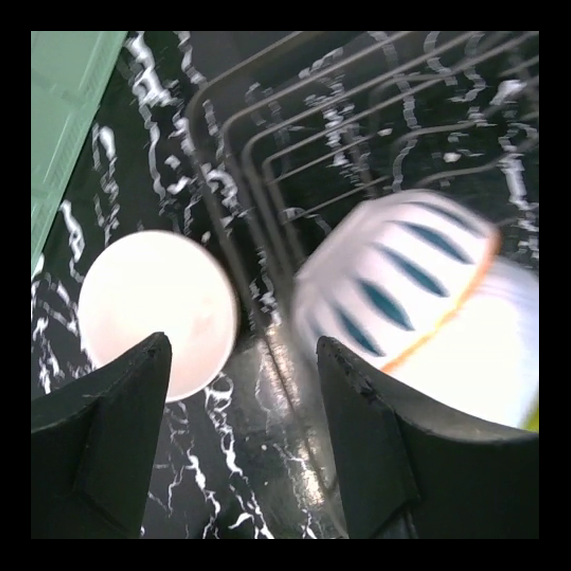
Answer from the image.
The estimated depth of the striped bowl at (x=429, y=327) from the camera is 16.2 centimeters.
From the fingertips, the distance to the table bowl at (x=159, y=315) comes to 15.7 centimeters.
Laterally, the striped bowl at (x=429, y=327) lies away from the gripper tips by 7.2 centimeters right.
